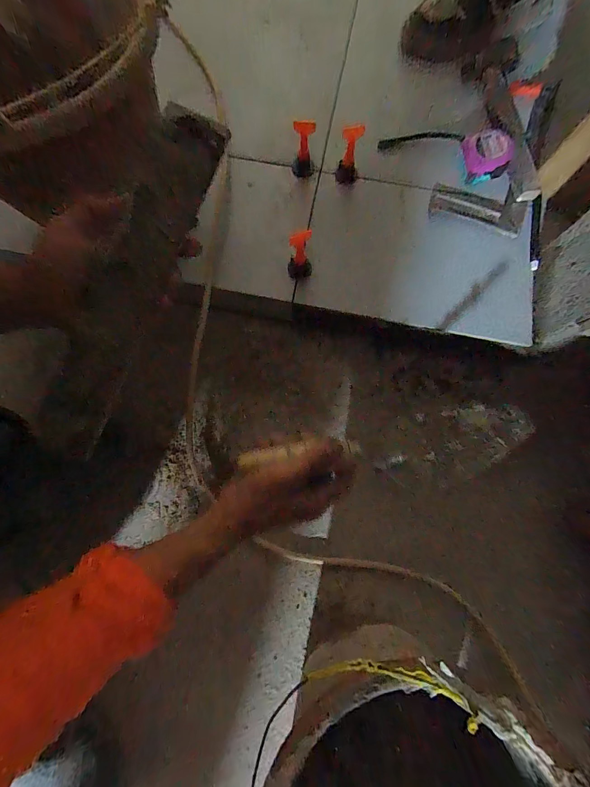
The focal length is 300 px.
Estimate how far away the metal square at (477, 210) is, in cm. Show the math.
Edges: (431, 192), (525, 216)
Actual size ≈ 14.4 cm
Size in the image = √((525 - 431)² + (216 - 192)²) = 97 px
Distance = focal length · actual size / size in the image = 300 · 14.4 / 97 = 44.5 cm
